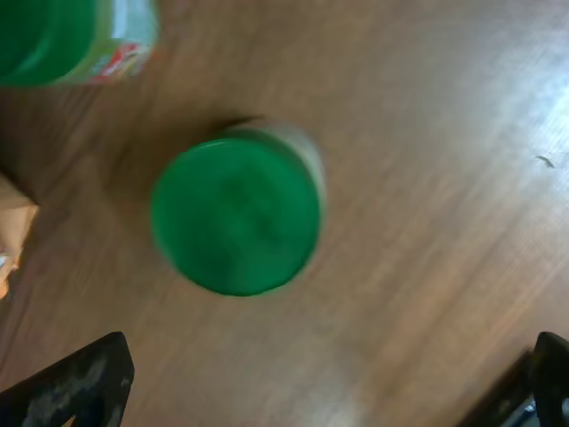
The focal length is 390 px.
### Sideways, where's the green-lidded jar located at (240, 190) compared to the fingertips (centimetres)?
3.6 centimetres left.

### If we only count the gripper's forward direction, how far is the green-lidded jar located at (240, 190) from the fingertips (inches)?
2.5 inches.

